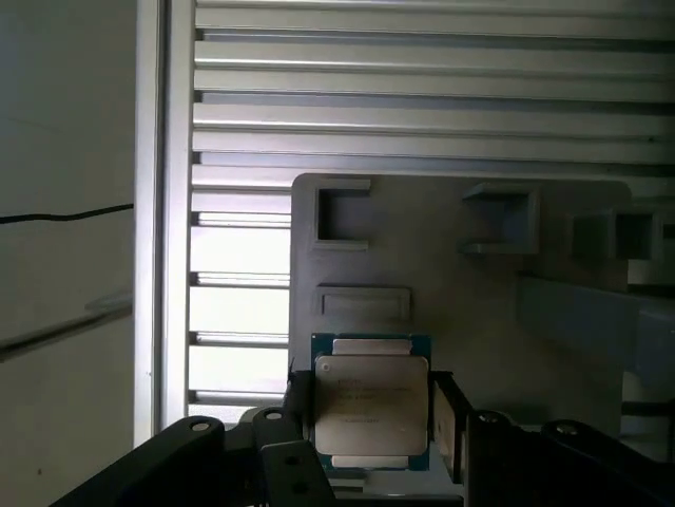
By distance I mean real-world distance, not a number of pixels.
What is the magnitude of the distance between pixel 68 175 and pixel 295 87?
1089 mm

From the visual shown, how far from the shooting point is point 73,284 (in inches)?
43.49

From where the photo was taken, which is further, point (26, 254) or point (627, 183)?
point (26, 254)

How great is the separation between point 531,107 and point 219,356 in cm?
26.2

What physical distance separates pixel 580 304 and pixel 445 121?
0.468 feet

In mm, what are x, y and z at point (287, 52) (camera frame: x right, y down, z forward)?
(-33, -134, 268)

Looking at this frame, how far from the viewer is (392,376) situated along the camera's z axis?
154 mm

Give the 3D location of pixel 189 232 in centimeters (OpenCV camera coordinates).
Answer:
(-9.8, -1.7, 27.4)

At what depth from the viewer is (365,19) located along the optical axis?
267mm

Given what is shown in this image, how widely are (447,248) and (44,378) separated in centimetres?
125.3

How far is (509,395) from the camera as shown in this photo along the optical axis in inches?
10.60

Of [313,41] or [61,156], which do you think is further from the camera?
[61,156]

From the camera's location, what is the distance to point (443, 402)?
0.448ft

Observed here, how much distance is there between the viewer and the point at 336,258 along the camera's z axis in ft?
0.871

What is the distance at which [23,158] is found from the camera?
1103 millimetres

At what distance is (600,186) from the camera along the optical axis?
0.264 meters

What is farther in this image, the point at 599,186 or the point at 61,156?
the point at 61,156
